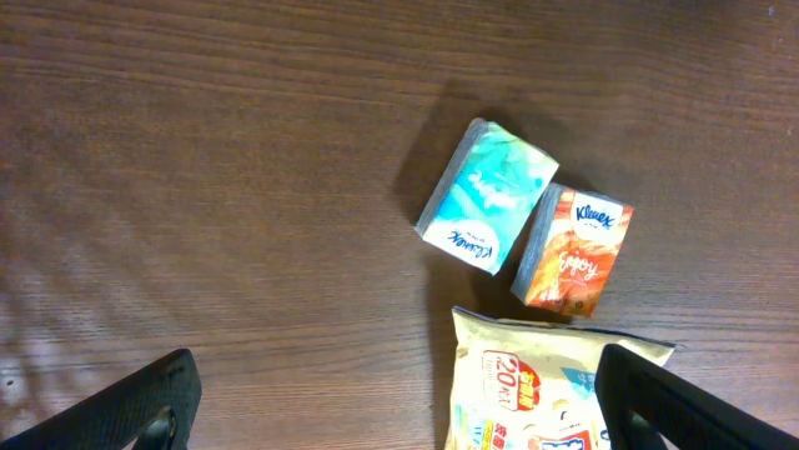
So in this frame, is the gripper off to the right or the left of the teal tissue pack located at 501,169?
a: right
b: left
b
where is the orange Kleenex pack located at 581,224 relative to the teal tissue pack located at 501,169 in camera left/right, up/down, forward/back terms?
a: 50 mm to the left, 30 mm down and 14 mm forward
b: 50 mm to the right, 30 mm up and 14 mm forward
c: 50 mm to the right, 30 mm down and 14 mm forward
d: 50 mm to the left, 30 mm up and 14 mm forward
c
